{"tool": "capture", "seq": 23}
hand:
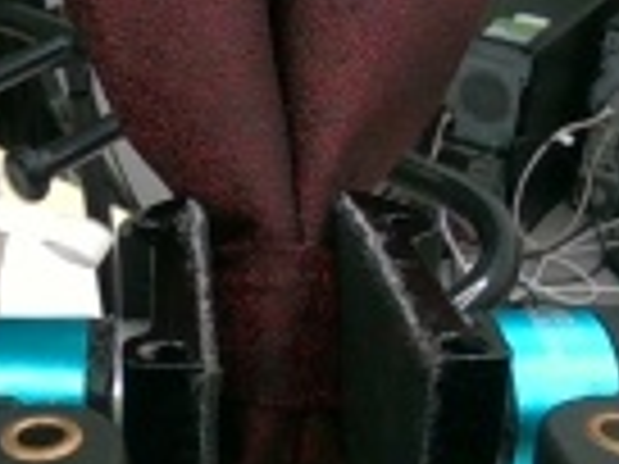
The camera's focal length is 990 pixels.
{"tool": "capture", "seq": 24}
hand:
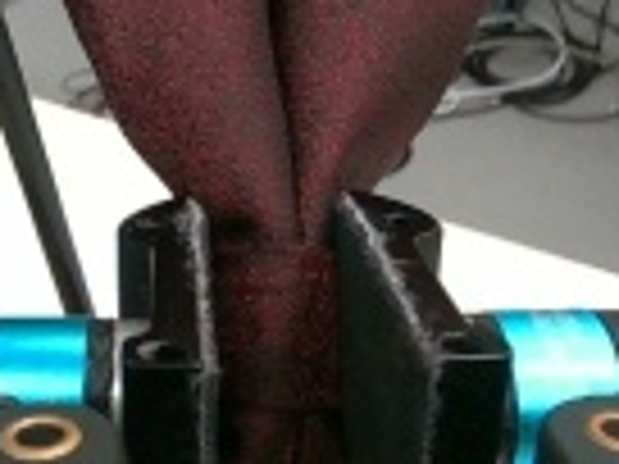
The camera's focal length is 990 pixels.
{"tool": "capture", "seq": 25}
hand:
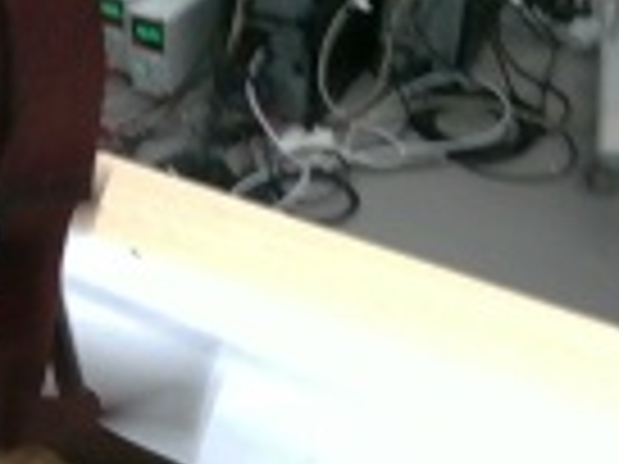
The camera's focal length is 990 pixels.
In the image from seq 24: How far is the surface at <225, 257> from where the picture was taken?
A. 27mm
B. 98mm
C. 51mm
B. 98mm
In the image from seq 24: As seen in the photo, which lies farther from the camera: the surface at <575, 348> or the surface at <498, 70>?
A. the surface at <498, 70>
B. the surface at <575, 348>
A. the surface at <498, 70>
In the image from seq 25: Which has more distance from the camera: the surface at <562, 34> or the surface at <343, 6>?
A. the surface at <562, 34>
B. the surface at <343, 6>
A. the surface at <562, 34>
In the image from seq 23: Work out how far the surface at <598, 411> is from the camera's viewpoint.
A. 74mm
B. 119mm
A. 74mm
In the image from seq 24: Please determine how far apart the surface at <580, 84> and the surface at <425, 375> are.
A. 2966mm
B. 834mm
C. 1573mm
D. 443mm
C. 1573mm
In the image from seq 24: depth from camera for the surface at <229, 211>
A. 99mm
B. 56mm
A. 99mm
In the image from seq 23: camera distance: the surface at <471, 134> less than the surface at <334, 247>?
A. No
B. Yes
A. No
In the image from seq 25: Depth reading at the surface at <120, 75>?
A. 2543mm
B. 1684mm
B. 1684mm
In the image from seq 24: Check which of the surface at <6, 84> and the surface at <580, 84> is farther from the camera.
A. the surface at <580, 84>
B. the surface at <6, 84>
A. the surface at <580, 84>
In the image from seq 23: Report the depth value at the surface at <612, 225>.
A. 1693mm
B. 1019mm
A. 1693mm
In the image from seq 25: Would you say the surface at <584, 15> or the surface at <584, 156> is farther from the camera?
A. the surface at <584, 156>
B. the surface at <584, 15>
B. the surface at <584, 15>
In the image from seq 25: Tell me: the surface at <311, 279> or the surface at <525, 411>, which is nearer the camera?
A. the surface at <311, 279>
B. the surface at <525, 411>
B. the surface at <525, 411>
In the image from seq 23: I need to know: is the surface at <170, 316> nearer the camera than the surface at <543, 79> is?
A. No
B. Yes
B. Yes
